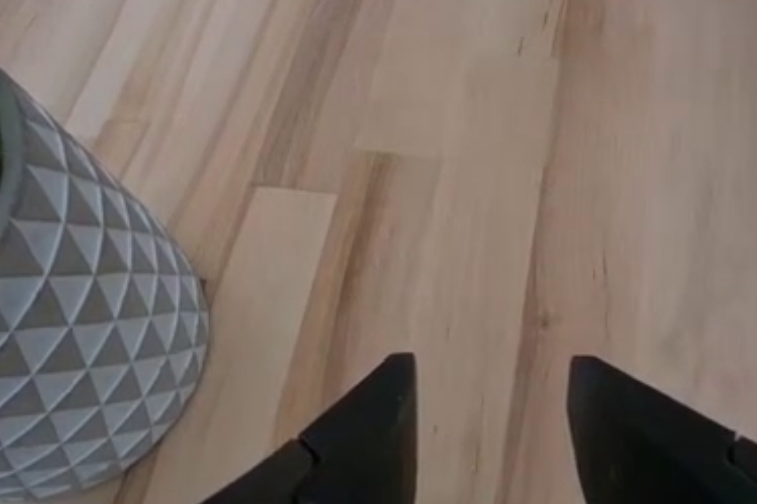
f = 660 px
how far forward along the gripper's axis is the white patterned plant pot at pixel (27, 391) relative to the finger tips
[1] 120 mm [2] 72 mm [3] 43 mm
2

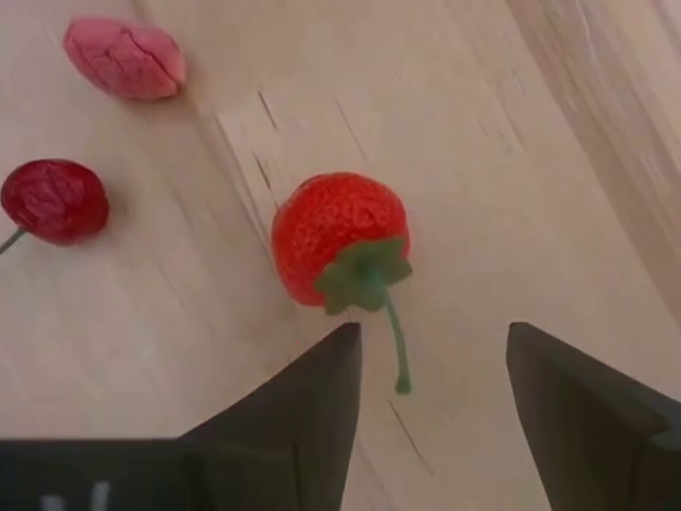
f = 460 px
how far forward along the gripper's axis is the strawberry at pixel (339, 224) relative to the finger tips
19 mm.

